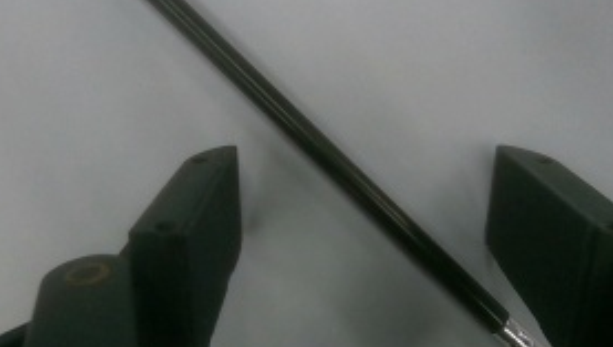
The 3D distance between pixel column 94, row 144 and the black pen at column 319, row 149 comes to 5.9 cm.
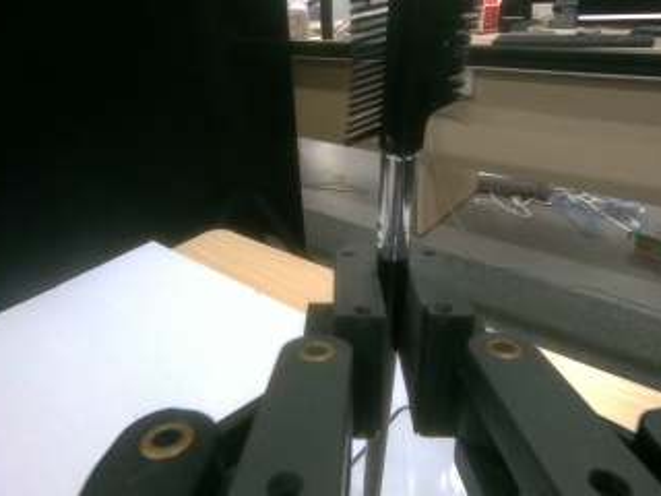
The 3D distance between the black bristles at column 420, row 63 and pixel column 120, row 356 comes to 40.1 cm.
